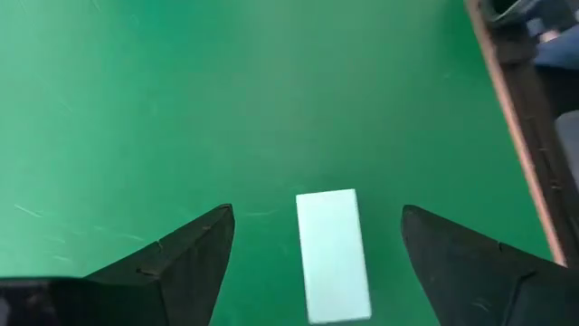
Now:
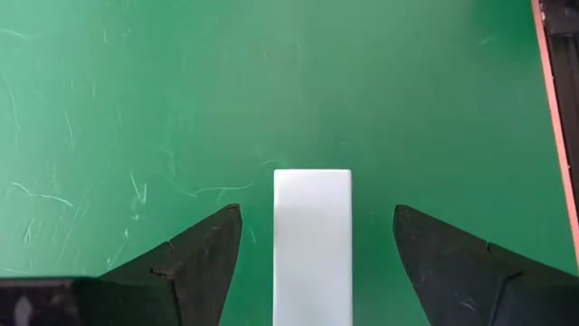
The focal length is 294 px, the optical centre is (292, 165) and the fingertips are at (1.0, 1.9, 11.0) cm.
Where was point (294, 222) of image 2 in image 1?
[316, 235]
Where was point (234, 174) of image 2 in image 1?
[263, 203]
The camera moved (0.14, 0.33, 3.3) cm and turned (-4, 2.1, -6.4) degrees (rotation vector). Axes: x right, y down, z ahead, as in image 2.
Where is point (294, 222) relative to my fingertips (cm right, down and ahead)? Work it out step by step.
Match in image 1: (316, 235)
Lens distortion: small
Corrected for the turn = (316, 235) rotated by (4, -2.1, 6.4) degrees = (298, 215)
Shift in y = 215 - 222 = -7 px, too small to triangulate
Depth by eye ≈ 9.4 cm
Right of the camera = (x - centre x) · depth / focal length = (294 - 292) · 9.4 / 294 = 0.1 cm
Down from the camera = (y - centre y) · depth / focal length = (222 - 165) · 9.4 / 294 = 1.8 cm
From the fingertips = (right, down, depth) - fingertips = (0.1, 1.8, 9.4) - (1.0, 1.9, 11.0) = (-0.9, -0.1, -1.6) cm
Between the fingers? yes
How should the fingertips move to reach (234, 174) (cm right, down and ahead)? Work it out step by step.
Match in image 1: (263, 203)
Lens distortion: small
Corrected for the turn = (263, 203) rotated by (4, -2.1, 6.4) degrees = (249, 178)
Shift in x = 249 - 234 = 15 px
Pixels from centre = 249 - 292 = -43 px
Depth = (focal length · move right - pixels from centre · move ahead) / shift = (294 · 0.14 - (-43) · 3.3) / 15 = (41.16 - (-141.9)) / 15 = 183.06 / 15 = 12.2 cm
Right of the camera = (x - centre x) · depth / focal length = (234 - 292) · 12.2 / 294 = -2.4 cm
Down from the camera = (y - centre y) · depth / focal length = (174 - 165) · 12.2 / 294 = 0.4 cm
From the fingertips = (right, down, depth) - fingertips = (-2.4, 0.4, 12.2) - (1.0, 1.9, 11.0) = (-3.4, -1.5, 1.2) cm
Between the fingers? no
